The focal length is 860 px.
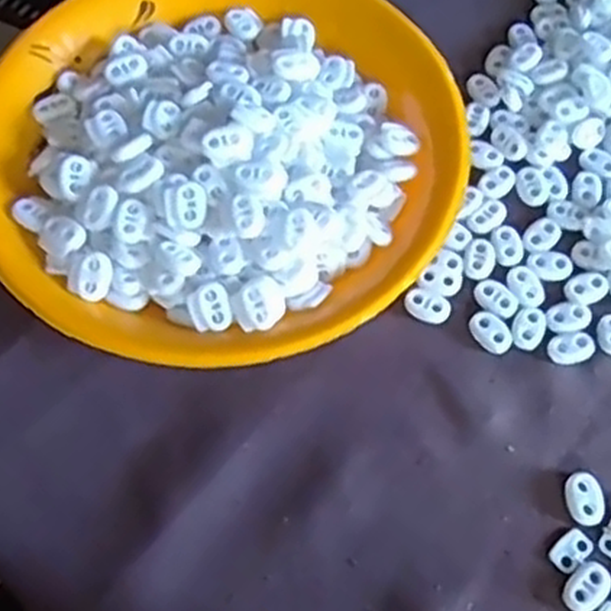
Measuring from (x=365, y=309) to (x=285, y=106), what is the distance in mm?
119

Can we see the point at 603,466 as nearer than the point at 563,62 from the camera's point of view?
Yes

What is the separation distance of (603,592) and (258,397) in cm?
17.2

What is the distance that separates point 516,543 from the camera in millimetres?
378

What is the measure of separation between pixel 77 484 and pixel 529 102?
30.8cm

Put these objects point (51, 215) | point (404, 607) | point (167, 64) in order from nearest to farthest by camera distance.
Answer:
point (404, 607), point (51, 215), point (167, 64)

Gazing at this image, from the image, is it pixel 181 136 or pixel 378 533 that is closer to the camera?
pixel 378 533

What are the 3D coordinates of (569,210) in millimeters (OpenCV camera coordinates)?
(139, -50, 448)

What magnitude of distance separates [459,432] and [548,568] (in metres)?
0.069

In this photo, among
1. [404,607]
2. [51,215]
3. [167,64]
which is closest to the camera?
[404,607]

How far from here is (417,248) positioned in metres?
0.407

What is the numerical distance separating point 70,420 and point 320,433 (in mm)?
116

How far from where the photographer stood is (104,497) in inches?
15.37

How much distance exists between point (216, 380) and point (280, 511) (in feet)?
0.225

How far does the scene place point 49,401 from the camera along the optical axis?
411 millimetres

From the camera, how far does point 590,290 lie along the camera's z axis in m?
0.427

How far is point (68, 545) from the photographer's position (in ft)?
1.256

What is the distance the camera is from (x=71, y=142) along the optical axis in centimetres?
43.8

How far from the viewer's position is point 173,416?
0.405 m

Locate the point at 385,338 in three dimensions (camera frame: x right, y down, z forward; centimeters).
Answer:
(3.9, 1.6, 42.1)

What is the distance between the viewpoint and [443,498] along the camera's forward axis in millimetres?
388

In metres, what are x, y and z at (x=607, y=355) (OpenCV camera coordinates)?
(0.145, 0.024, 0.411)

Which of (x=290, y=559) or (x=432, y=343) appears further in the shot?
(x=432, y=343)
